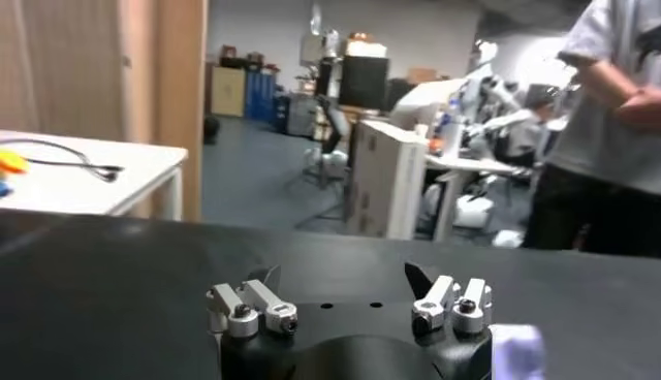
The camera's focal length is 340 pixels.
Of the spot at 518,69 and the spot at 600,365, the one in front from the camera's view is the spot at 600,365.
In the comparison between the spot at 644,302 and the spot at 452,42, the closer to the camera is the spot at 644,302.
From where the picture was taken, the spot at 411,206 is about 1.4 metres away.
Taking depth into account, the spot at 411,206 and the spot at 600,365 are 1.0 metres apart.
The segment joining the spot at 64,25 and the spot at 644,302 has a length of 2.2 metres.
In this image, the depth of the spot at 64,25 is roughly 1.6 metres.
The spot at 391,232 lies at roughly 1.4 metres from the camera.
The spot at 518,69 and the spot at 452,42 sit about 1.4 metres from each other.
